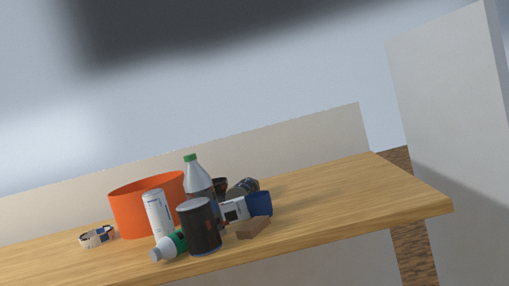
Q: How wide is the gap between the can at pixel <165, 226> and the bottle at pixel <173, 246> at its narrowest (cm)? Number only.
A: 6
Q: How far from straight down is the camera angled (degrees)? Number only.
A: 83
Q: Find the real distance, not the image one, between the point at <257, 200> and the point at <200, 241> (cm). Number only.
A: 19
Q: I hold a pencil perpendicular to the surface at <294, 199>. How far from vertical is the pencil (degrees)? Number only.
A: 0
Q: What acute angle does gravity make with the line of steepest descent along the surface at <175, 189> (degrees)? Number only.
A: 0
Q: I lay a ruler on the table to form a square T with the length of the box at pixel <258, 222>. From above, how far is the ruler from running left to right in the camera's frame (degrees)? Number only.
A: 34
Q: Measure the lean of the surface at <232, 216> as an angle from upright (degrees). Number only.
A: 0
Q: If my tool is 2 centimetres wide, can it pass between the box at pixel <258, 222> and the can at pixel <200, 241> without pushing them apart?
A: Yes
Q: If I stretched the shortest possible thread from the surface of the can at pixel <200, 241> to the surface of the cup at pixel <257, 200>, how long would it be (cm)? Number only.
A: 11
